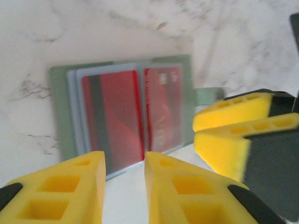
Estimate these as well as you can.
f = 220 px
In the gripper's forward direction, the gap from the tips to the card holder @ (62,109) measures 73 mm.
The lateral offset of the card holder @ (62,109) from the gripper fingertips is 50 mm left.
